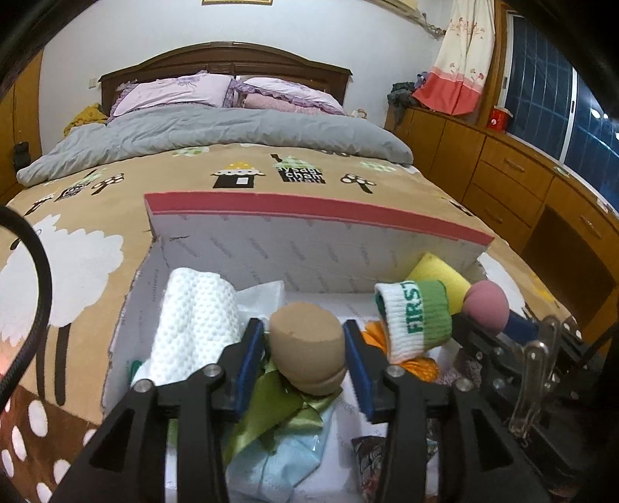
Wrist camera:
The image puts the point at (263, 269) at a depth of 7.1 inches.
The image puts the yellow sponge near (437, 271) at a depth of 6.1 inches.
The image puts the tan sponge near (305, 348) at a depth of 4.0 inches.
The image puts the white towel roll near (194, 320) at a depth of 4.3 inches.
